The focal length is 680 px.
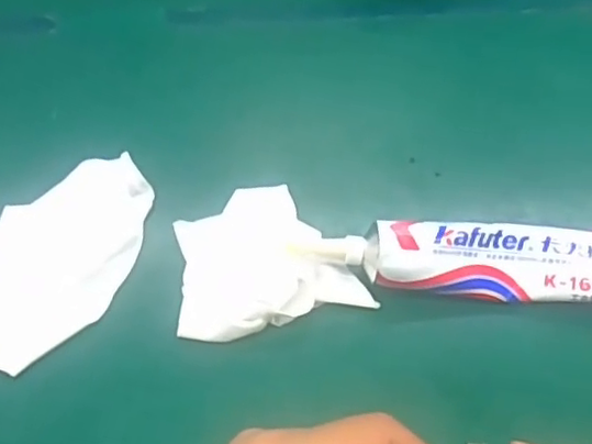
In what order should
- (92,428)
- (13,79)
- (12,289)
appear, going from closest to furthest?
(92,428) < (12,289) < (13,79)

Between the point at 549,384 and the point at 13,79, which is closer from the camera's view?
the point at 549,384

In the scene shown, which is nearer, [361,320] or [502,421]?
[502,421]

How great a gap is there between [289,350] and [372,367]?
0.133 ft

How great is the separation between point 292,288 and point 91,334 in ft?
0.330

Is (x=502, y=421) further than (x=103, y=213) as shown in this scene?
No

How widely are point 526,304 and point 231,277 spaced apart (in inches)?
5.79

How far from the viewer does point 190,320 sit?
12.98 inches

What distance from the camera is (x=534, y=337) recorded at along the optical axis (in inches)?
13.20

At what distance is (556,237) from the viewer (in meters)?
0.339

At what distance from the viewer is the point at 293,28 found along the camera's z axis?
0.482 meters

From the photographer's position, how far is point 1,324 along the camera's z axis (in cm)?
33.0

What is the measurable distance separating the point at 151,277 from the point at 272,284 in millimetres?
66

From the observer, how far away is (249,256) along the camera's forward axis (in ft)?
1.126

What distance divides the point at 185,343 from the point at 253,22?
25.5cm

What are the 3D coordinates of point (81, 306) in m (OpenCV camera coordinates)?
(-0.107, 0.042, 0.339)

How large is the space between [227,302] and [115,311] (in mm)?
58

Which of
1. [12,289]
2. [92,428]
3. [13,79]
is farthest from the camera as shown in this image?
[13,79]

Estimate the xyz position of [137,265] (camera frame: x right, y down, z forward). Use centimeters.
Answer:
(-8.2, 2.3, 35.5)

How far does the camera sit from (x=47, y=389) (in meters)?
0.314

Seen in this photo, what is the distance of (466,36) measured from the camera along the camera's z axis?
472 mm

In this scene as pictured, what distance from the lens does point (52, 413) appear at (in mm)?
307

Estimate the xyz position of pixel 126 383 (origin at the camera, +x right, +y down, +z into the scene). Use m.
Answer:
(-0.078, 0.074, 0.314)
